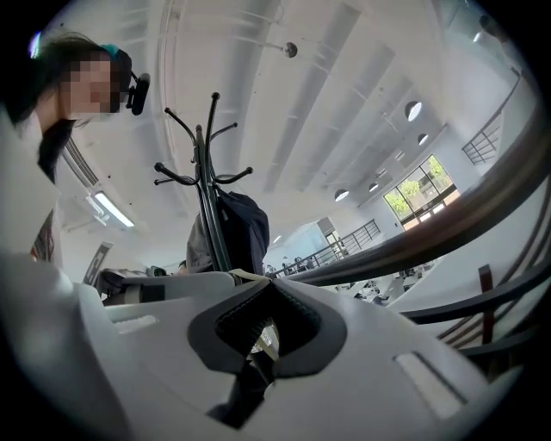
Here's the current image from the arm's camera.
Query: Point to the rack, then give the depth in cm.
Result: (207, 172), 32 cm
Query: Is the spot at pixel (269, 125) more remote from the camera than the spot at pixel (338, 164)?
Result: no
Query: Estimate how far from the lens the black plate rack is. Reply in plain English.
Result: I don't see a black plate rack.
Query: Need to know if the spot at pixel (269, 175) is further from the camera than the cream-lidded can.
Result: There isn't a cream-lidded can in this view.
